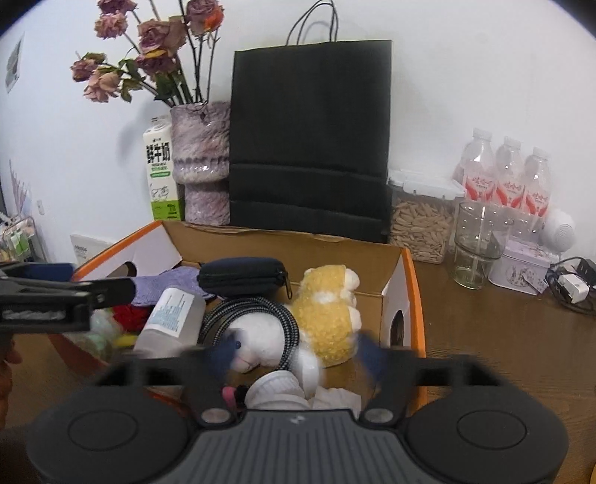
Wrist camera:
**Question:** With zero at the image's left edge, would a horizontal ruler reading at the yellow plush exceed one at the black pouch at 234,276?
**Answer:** yes

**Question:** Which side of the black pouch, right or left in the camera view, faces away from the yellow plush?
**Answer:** left

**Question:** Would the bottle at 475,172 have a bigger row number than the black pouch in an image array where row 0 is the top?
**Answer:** no

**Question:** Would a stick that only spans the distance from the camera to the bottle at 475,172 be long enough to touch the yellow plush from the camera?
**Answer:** yes

